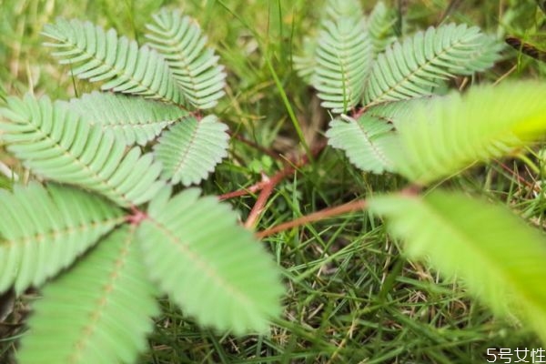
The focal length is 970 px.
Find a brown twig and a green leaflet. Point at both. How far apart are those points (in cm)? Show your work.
Brown twig: pixel (315, 217), depth ~ 26.5 cm
Green leaflet: pixel (208, 262), depth ~ 22.5 cm
Offset across the image ~ 2.8 cm
Depth offset = 26.5 - 22.5 = 4.0 cm
Distance = sqrt(offset across the image**2 + depth offset**2) = sqrt(2.8**2 + 4.0**2) = 4.9 cm
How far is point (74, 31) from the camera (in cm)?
29.1
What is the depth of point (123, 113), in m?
0.282
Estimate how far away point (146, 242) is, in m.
0.232
